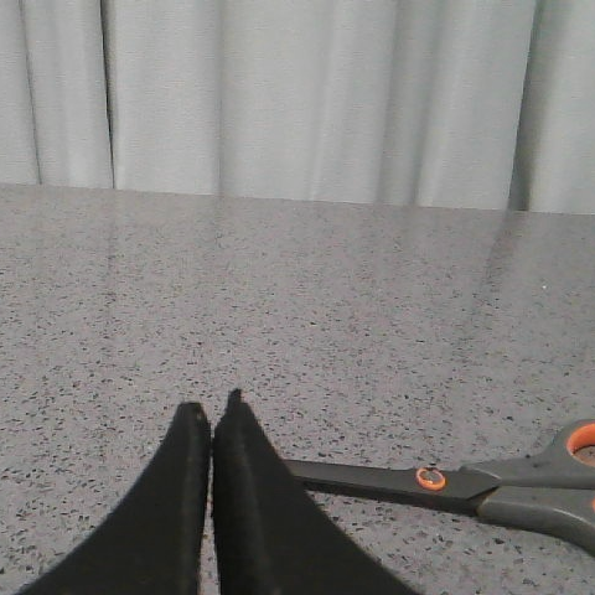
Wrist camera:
Give me the fingertip distance to the scissors at (x=462, y=487).
[A] 4.1 inches [B] 6.0 inches
[B] 6.0 inches
